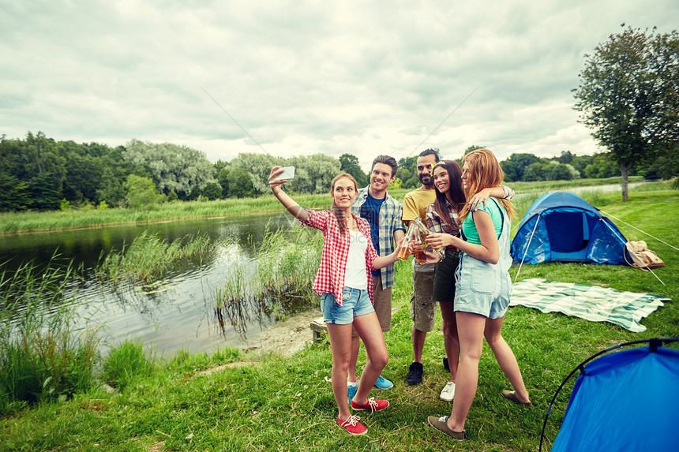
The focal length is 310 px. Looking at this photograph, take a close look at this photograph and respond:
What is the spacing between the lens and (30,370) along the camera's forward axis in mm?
3629

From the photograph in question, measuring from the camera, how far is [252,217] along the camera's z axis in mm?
25422

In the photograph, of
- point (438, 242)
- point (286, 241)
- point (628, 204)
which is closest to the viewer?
point (438, 242)

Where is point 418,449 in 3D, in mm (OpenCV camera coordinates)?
(542, 1542, 2172)

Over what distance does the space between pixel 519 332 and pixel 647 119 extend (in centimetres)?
1666

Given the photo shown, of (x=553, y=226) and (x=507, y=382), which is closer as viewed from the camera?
(x=507, y=382)

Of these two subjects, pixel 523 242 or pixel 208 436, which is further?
pixel 523 242

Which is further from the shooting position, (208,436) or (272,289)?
(272,289)

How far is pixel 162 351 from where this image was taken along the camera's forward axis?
5414 mm

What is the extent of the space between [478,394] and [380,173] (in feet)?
6.89

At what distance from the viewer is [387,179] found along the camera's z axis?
2.69 metres

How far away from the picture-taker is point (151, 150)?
41781 millimetres

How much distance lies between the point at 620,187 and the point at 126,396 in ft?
107

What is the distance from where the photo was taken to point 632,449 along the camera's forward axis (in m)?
1.23

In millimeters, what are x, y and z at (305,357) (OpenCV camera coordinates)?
(-417, 1603, 3826)

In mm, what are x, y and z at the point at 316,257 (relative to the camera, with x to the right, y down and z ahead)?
(-607, 823, 8203)

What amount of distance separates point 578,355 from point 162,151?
4759cm

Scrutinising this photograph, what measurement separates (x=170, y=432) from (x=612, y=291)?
610 centimetres

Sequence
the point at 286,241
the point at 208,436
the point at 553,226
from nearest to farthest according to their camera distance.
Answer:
1. the point at 208,436
2. the point at 553,226
3. the point at 286,241

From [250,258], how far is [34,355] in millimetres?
7508

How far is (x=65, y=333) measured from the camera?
426cm

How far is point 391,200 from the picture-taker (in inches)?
109

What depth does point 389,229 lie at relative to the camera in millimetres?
2746
